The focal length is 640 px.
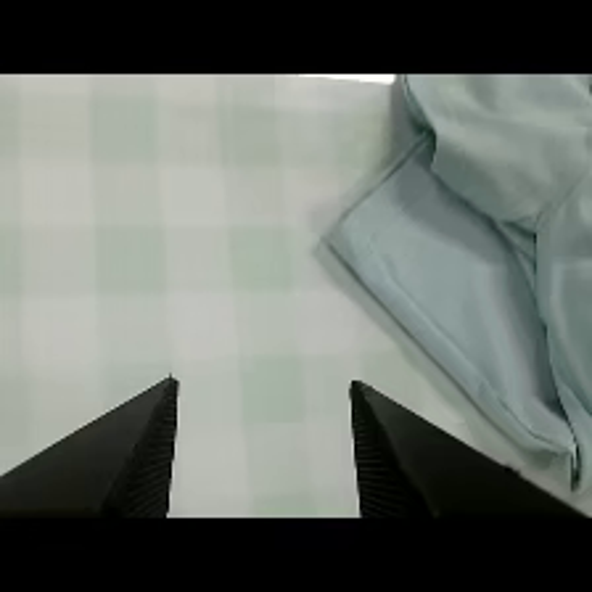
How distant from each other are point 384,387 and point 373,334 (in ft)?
0.110

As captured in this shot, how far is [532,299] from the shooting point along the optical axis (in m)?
0.435

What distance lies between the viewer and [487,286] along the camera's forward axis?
42.8 centimetres

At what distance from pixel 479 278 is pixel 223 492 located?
0.719 ft

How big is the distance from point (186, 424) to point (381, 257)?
16.2 cm

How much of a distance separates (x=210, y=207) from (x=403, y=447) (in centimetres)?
30.8

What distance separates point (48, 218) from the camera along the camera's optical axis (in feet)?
1.159

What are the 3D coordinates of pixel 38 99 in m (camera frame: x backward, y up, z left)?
(-0.365, 0.119, 0.137)

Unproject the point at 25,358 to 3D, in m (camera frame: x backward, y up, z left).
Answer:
(-0.337, -0.028, 0.133)

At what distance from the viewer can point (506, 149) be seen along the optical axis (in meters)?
0.405

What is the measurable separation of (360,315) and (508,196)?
125mm

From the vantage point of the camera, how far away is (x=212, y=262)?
0.376 metres

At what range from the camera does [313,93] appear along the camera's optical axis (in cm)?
41.6

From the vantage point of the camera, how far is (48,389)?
1.107 feet

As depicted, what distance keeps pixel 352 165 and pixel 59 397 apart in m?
0.231

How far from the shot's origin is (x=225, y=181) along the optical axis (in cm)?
38.8

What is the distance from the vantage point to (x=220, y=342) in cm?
36.9

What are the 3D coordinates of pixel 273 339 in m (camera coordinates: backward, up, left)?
(-0.378, -0.020, 0.001)
